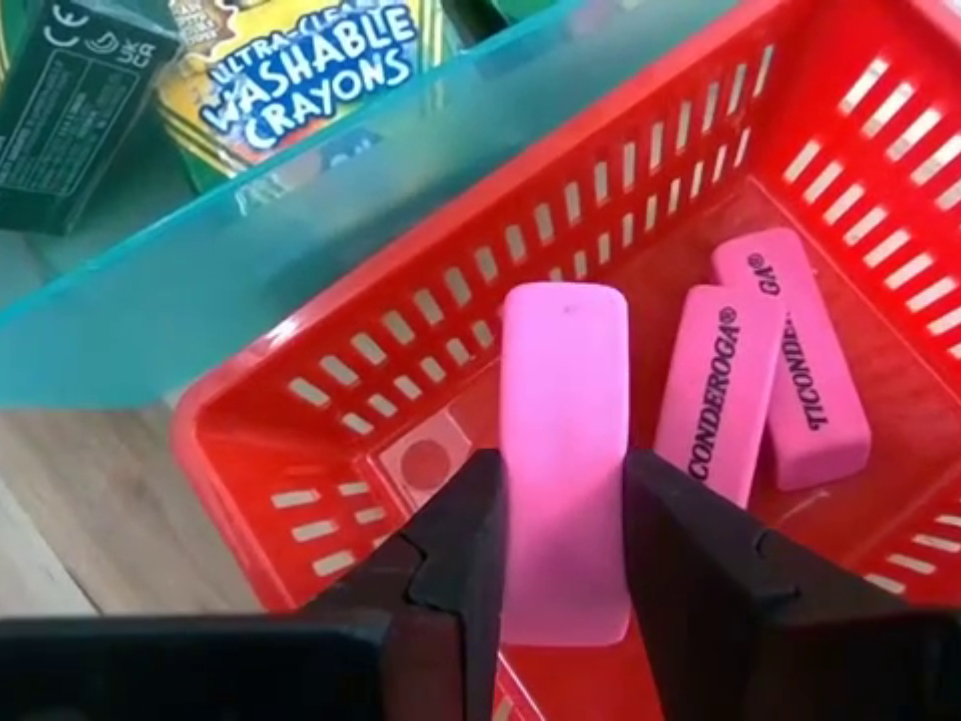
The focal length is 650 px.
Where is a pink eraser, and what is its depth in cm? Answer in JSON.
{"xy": [563, 367], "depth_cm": 10.6}
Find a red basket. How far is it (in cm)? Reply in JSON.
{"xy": [839, 121], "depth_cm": 13.7}
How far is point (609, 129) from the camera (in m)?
0.11
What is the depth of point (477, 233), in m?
0.11
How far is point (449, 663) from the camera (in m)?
0.05
